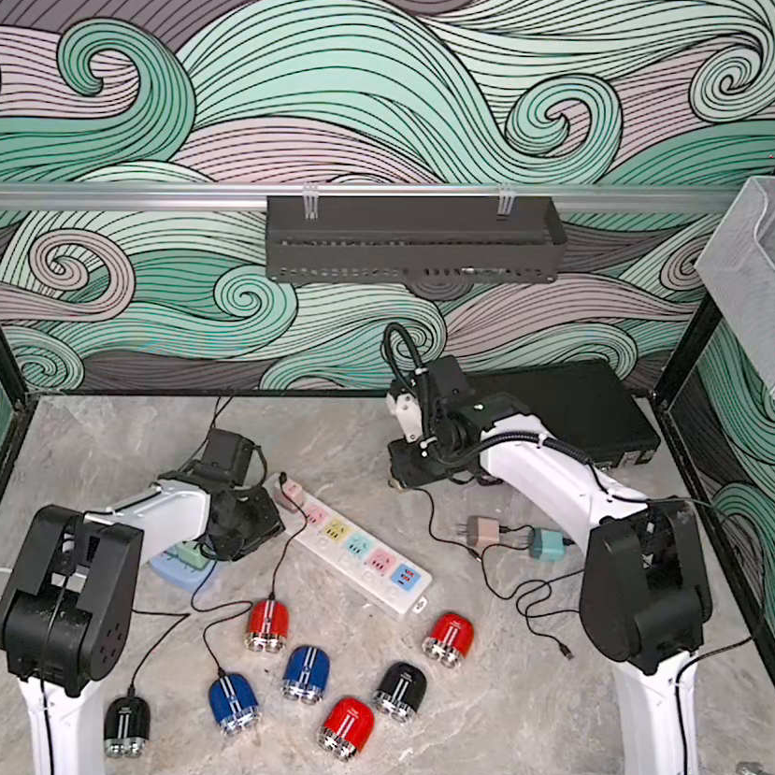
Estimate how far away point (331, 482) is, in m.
1.111
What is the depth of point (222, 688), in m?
0.860
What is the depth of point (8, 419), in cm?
126.6
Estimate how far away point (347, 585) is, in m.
0.980
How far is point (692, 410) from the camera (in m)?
1.203
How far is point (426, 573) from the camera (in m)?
0.970
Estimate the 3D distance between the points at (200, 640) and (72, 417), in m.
0.509
